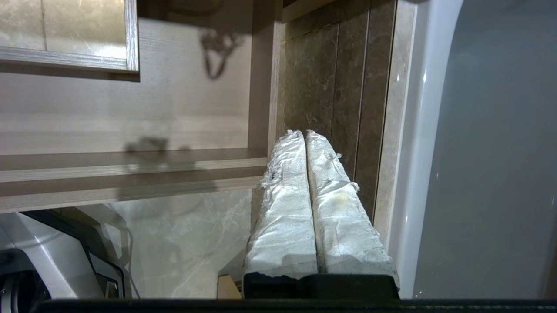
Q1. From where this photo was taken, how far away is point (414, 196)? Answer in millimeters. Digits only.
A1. 511

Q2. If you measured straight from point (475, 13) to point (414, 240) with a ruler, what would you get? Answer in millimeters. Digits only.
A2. 418

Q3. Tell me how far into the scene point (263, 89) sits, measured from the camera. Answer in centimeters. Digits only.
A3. 61.8

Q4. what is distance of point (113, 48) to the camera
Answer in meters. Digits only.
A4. 0.449

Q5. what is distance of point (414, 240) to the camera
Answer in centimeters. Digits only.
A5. 53.5

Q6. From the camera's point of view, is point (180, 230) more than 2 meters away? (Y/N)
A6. N.

